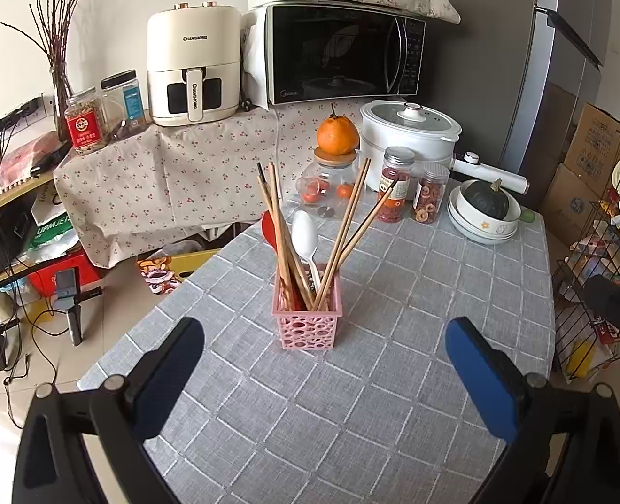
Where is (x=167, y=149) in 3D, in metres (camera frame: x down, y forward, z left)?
(-0.235, 0.586, 0.336)

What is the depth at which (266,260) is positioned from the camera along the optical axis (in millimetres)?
495

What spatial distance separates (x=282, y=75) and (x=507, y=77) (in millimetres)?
632

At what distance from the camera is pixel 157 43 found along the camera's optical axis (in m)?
0.443

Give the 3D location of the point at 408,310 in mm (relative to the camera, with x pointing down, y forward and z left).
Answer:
(91, 423, -151)

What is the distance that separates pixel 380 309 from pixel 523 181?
473mm

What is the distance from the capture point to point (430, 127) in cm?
53.2

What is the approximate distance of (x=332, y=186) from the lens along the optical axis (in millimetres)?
624

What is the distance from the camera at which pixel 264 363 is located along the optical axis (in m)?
0.361

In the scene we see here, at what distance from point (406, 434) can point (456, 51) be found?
1006 millimetres

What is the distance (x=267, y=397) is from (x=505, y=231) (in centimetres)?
51.9

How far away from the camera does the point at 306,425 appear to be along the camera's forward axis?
0.303 meters

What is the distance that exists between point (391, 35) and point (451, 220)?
502mm

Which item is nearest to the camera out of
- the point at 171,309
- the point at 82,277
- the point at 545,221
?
the point at 171,309

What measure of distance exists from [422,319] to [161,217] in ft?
2.054

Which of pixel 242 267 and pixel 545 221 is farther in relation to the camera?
pixel 545 221

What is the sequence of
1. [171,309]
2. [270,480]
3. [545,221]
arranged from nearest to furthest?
1. [270,480]
2. [171,309]
3. [545,221]

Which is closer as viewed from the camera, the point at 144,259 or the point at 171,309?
the point at 171,309

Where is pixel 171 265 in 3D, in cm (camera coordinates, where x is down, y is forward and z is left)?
(3.6, 67.4, 35.1)

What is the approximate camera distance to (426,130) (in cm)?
50.1

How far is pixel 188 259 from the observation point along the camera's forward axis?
0.678m

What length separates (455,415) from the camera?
0.973ft

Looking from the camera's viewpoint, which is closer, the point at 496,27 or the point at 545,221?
the point at 496,27
